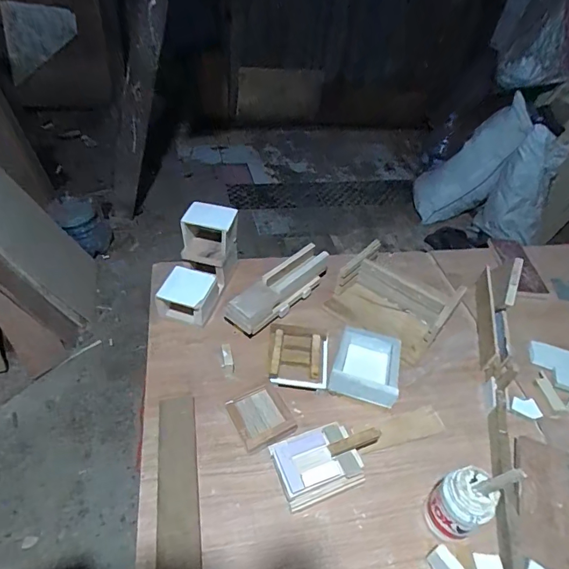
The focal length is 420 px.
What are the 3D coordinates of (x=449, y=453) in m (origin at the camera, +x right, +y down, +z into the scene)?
(0.311, 0.319, 0.788)

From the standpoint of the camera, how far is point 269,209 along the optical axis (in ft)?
8.358

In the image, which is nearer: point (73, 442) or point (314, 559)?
point (314, 559)

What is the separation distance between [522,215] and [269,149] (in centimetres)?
159.5

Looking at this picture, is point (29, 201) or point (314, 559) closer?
point (314, 559)

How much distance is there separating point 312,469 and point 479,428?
35.9 centimetres

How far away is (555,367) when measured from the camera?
0.943 metres

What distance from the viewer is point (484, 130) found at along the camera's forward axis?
249.2 cm

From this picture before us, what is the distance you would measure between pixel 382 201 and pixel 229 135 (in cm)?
111.1

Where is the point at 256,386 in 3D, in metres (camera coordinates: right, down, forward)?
(-0.054, 0.200, 0.821)

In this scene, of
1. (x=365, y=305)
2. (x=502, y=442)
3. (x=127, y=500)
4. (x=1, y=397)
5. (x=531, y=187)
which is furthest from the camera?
(x=531, y=187)

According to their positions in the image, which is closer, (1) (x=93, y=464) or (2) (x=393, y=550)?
(2) (x=393, y=550)

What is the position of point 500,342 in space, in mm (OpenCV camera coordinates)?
(472, 128, 913)

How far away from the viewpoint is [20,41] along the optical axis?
1851mm

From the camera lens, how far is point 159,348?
0.897m

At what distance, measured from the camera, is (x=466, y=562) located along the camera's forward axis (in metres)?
0.664

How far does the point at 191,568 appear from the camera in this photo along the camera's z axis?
2.043 feet

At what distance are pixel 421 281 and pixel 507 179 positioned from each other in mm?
1519

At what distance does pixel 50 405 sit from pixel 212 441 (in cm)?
101.7

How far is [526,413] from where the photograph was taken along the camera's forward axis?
853 mm

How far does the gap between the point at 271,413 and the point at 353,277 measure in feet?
1.372

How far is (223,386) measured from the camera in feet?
2.704

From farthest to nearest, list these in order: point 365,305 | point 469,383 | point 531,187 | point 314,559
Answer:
point 531,187 > point 365,305 > point 469,383 > point 314,559
